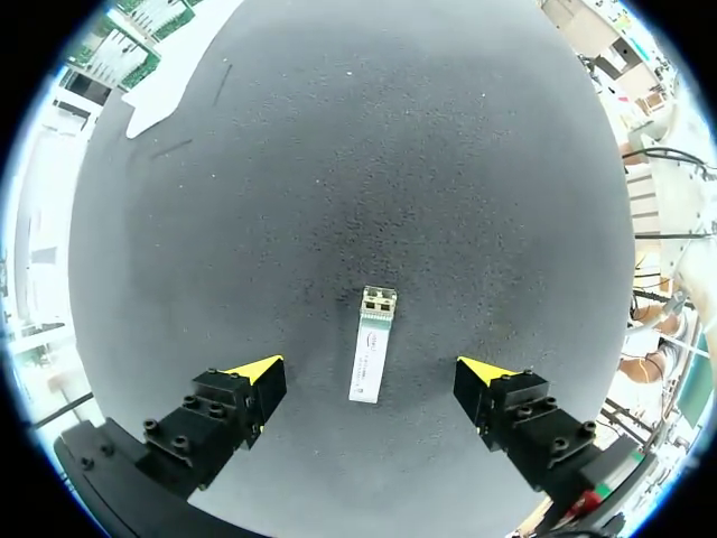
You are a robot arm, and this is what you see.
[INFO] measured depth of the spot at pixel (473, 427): 10.8 cm
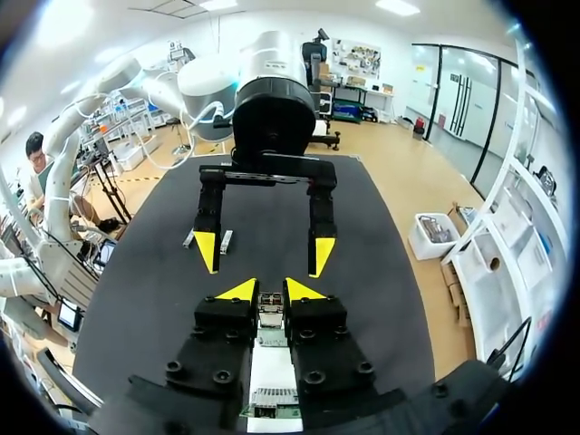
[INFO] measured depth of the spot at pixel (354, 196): 45.8 cm
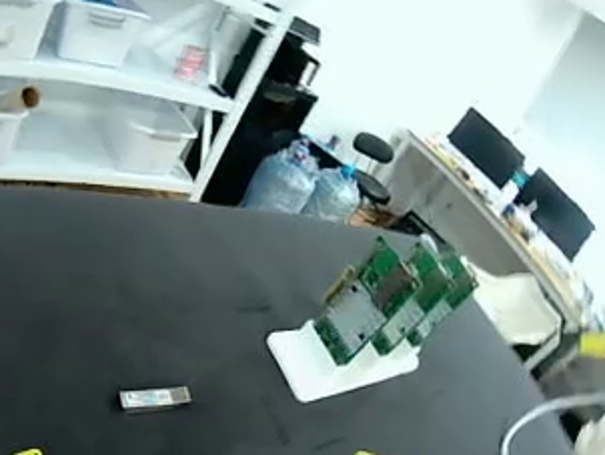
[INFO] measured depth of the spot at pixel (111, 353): 29.4 cm
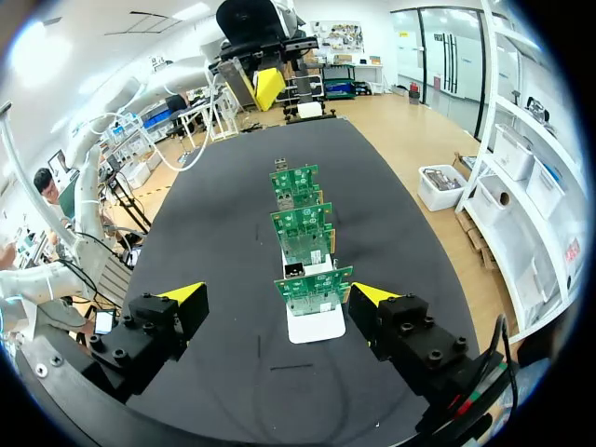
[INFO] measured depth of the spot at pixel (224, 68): 10.6 cm
